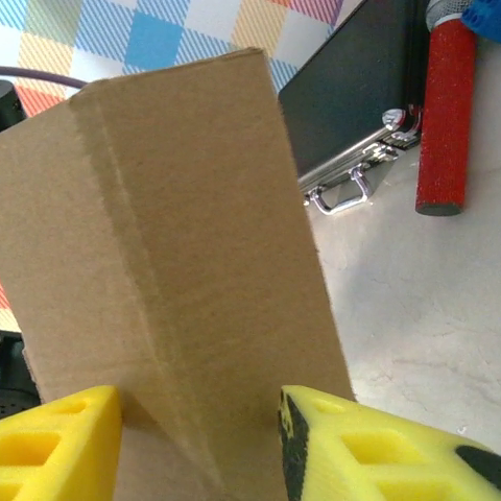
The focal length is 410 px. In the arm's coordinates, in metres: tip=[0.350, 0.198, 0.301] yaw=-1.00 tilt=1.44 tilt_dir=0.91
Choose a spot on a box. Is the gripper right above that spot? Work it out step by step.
Box: at (166, 239)
Spot straight below the gripper: (227, 410)
Error right in the image ≈ 0.027 m (measured parallel to the ground, though from here the point appears left of the landing spot)
Error up in the image ≈ 0.022 m
Image right, in the arm's axes = (cos(yaw), sin(yaw)) = (cos(-1.00), sin(-1.00)) = (0.540, -0.841)
Image up, in the arm's axes = (-sin(yaw), cos(yaw)) = (0.841, 0.540)
Move = error right * image right + error up * image up = 0.027 * (0.540, -0.841) + 0.022 * (0.841, 0.540) = (0.033, -0.011) m
New position = tip + move = (0.350, 0.198) + (0.033, -0.011) = (0.383, 0.187) m
Distance to move = sqrt(0.033^2 + (-0.011)^2) = 0.035 m
Lined up (within 0.02 m)? 0.035 >= 0.02, so no
